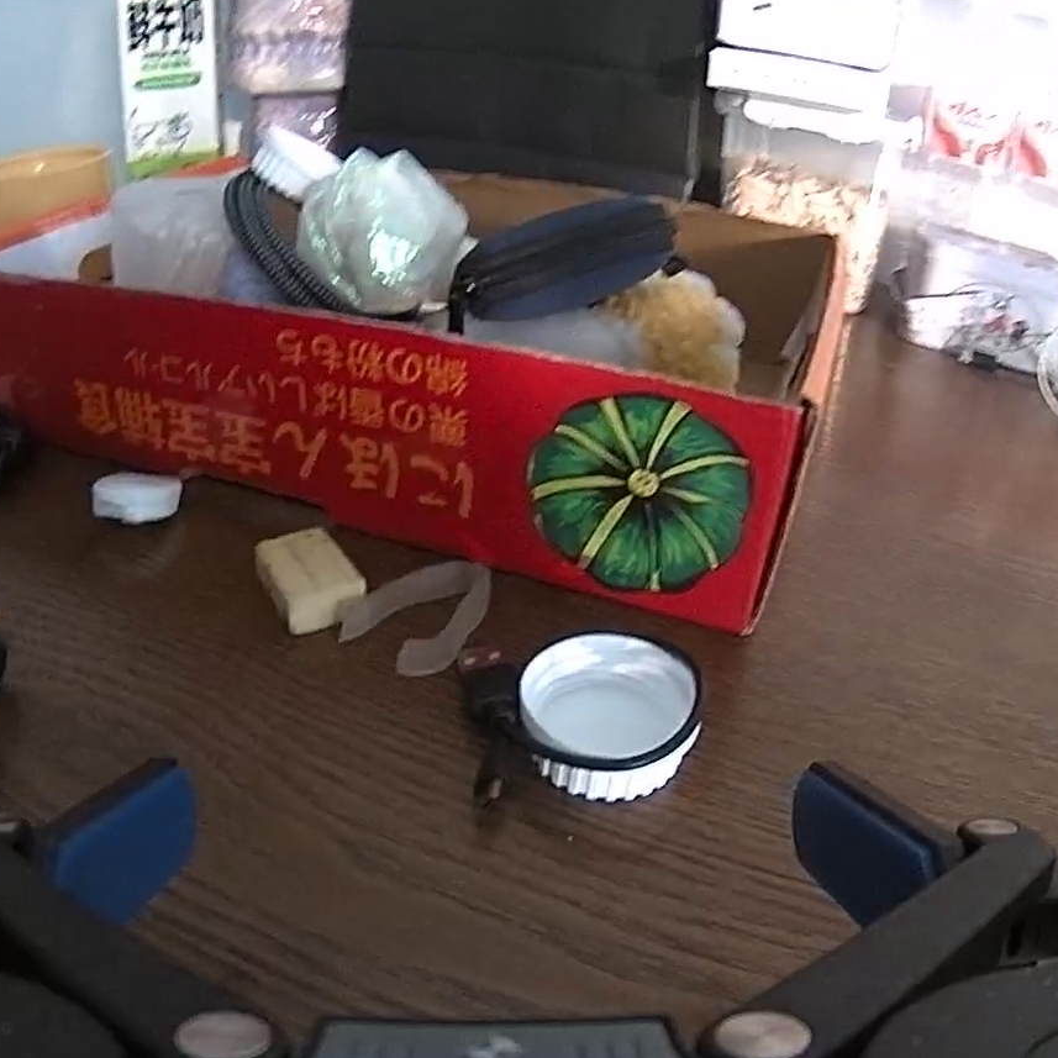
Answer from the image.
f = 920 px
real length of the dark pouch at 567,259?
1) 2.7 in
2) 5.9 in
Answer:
1)
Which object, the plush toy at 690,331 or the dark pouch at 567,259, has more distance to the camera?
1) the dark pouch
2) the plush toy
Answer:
2)
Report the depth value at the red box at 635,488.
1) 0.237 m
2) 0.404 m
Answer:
1)
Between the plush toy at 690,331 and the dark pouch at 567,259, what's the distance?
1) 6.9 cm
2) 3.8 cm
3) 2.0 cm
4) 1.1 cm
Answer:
1)
